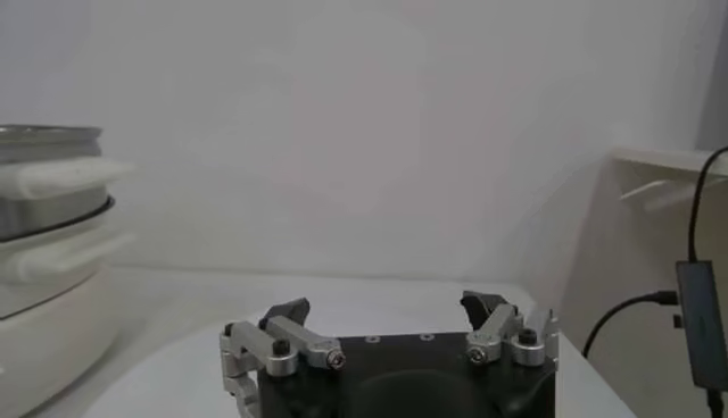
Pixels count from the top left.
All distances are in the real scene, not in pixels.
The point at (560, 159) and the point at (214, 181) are 52.4 cm apart.
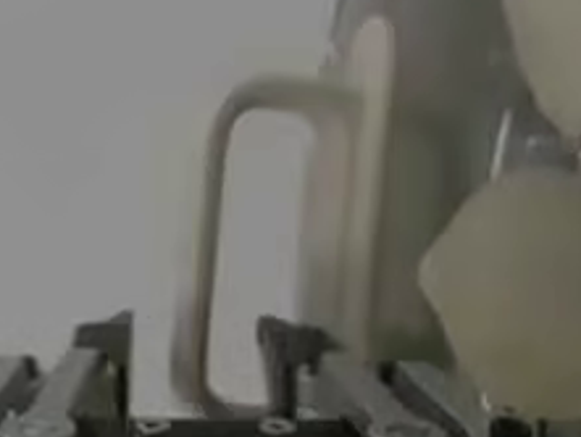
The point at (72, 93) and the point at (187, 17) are 7.9 cm apart.
